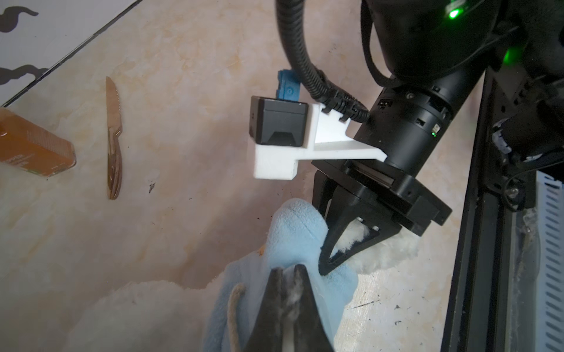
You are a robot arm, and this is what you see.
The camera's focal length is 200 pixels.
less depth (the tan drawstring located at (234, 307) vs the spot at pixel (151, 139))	the tan drawstring located at (234, 307)
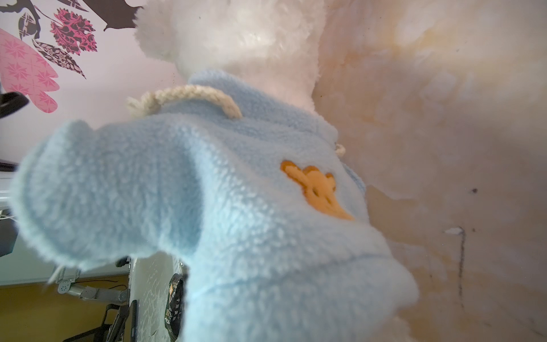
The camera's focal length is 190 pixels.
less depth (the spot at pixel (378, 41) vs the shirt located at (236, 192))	the shirt located at (236, 192)
